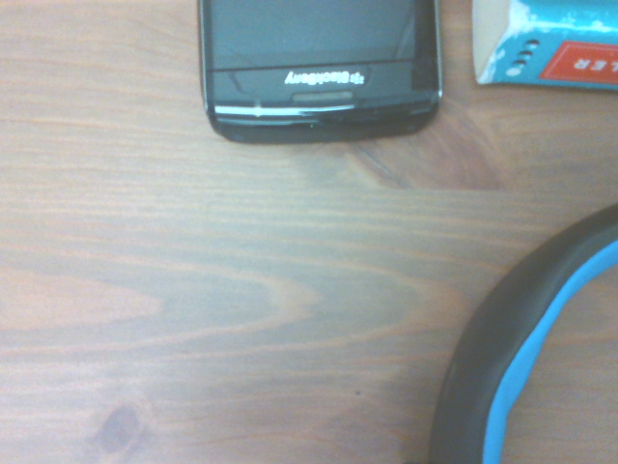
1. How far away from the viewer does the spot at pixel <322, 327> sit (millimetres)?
approx. 151 mm
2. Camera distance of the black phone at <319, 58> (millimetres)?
approx. 142 mm
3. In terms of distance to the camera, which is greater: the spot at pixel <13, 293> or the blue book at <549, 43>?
the spot at pixel <13, 293>
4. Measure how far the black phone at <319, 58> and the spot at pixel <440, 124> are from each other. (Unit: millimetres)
approx. 37 mm
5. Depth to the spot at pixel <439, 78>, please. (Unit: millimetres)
approx. 143 mm
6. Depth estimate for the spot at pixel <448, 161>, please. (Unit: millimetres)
approx. 153 mm
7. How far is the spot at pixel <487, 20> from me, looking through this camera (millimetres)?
approx. 142 mm
